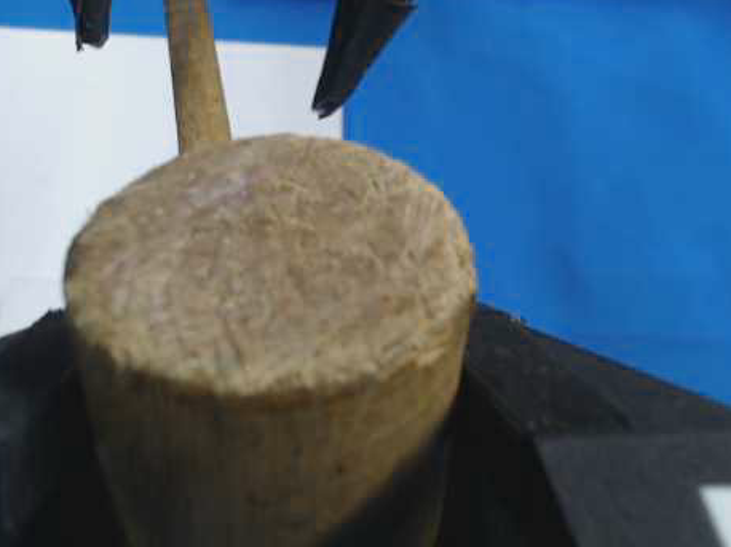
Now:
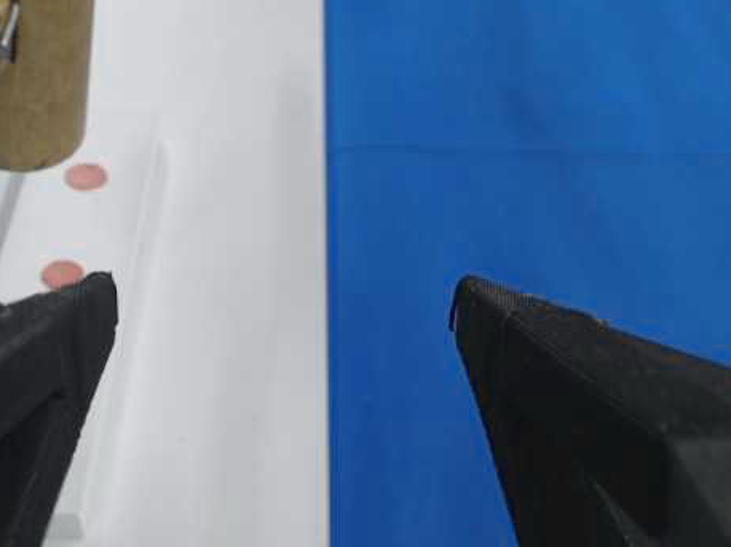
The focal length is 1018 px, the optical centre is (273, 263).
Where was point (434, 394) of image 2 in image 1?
out of view
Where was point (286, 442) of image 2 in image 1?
out of view
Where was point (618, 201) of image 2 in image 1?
hidden
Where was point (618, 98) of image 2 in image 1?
[686, 252]
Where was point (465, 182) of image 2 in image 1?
hidden
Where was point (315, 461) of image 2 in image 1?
out of view
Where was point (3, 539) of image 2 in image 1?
on the gripper
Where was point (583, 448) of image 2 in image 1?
on the gripper
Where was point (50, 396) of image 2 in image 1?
on the gripper
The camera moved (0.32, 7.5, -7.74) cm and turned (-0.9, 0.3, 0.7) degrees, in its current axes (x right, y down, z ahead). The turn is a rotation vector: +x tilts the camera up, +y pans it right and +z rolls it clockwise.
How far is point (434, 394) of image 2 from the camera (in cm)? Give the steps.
Same point in image 1: out of view, so can't triangulate
Depth ≈ 41.0 cm
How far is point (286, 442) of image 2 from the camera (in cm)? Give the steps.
Same point in image 1: out of view, so can't triangulate
Depth ≈ 39.0 cm
